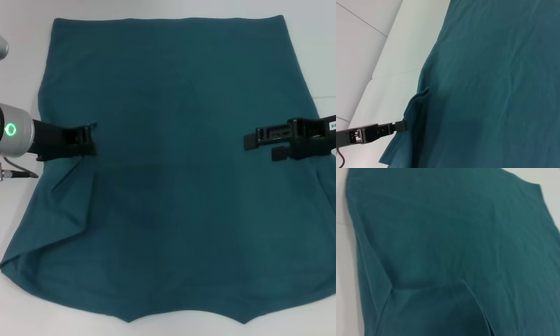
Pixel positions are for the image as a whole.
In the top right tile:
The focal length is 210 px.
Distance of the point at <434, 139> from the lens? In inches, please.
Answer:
17.2
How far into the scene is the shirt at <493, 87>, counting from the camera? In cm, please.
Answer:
39.1
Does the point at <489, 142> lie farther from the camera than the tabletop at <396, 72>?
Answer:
Nope
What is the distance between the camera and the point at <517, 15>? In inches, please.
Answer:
17.0
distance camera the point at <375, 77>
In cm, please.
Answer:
80.8
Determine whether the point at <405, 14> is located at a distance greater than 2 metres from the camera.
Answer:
Nope
